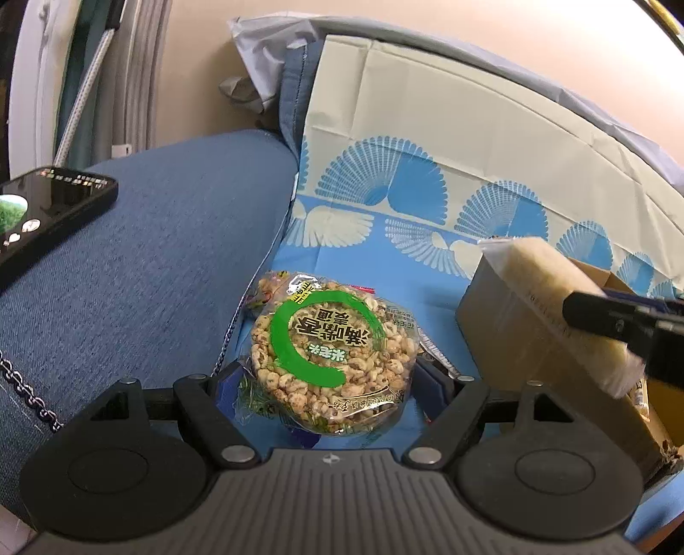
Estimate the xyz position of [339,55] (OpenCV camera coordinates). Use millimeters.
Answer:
(12, -475, 529)

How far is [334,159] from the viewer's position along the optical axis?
59.3cm

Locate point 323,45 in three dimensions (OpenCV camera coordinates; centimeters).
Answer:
(-2.1, -50.1, 52.2)

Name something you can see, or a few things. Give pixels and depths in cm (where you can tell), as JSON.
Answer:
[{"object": "round snack pack", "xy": [331, 354], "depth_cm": 13.4}, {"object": "long clear-wrapped bar", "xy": [560, 316]}, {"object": "phone", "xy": [47, 218]}, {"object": "cardboard box", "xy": [505, 342], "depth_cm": 29.7}]

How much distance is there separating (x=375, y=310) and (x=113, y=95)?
707 mm

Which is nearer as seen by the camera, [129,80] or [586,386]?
[586,386]

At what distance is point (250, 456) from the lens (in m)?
0.058

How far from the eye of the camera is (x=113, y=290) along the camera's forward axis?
11.9cm

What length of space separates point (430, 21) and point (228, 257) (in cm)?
81.6

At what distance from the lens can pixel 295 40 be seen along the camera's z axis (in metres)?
0.525

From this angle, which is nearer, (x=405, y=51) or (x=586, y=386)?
(x=586, y=386)

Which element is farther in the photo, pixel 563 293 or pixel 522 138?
pixel 522 138

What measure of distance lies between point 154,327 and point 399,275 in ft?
1.362

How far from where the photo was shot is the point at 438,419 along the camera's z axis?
7.4cm

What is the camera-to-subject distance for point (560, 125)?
56.3 cm

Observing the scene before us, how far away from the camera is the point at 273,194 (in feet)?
1.301

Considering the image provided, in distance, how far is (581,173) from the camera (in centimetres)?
59.7
